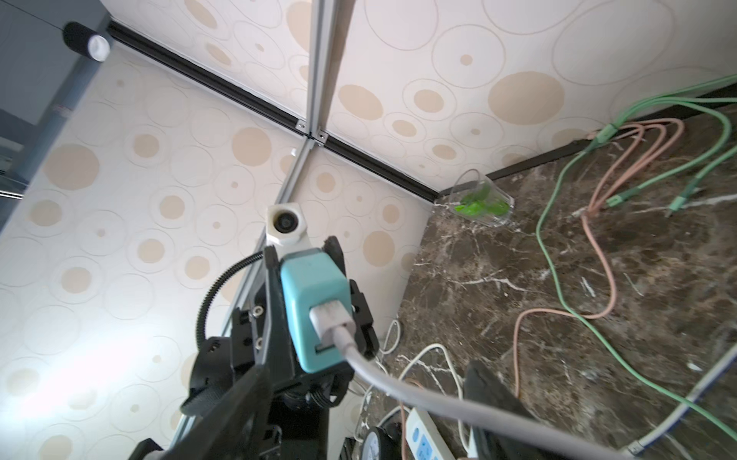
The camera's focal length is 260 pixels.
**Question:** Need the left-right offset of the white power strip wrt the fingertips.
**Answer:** Right by 0.09m

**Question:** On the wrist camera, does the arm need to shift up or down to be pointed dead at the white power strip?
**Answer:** Down

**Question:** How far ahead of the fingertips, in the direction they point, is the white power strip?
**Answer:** Approx. 0.19m

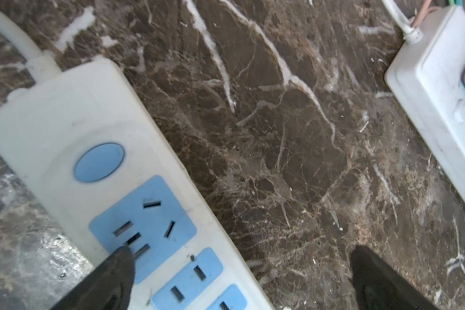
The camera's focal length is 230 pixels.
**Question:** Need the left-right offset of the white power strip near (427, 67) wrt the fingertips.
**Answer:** Right by 0.14m

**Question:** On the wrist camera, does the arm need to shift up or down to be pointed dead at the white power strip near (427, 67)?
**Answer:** Up

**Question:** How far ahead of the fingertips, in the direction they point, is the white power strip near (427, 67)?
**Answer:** Approx. 0.11m

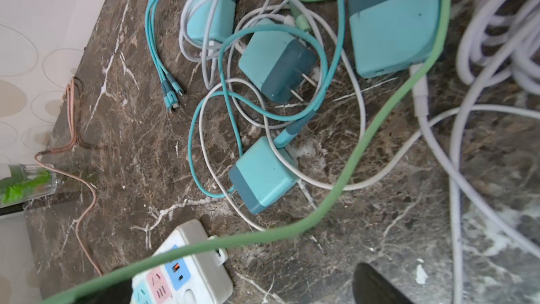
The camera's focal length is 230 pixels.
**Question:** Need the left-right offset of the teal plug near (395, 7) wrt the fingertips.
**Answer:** Right by 0.08m

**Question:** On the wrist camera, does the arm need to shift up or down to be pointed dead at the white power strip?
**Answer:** Down

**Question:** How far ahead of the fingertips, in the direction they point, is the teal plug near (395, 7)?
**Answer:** Approx. 0.08m

